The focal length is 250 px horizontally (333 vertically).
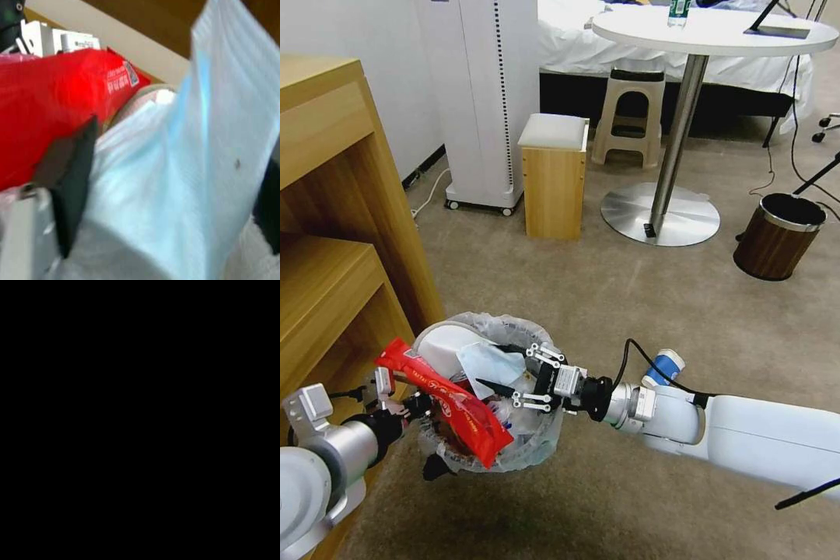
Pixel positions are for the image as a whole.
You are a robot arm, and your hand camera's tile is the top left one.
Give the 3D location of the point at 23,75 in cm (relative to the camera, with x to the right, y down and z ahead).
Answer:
(-5.8, -2.4, 12.3)

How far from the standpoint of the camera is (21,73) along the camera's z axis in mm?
122

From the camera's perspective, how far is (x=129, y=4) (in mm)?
701

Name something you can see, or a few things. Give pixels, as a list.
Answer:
- pale blue face mask (205, 145)

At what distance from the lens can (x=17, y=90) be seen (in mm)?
121

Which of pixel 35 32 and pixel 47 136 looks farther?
pixel 35 32

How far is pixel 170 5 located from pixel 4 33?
0.601 meters

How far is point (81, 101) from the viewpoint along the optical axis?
5.91 inches

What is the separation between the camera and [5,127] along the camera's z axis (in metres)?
0.120

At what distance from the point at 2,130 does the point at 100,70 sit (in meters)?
0.076

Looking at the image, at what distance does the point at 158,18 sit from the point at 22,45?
0.584 m

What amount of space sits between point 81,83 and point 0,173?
0.059m

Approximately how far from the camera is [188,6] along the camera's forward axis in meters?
0.703

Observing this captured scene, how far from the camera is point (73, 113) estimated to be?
0.146 metres

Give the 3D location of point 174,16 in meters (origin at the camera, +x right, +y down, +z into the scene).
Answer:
(0.101, -0.273, 0.709)

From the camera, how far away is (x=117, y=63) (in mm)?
202
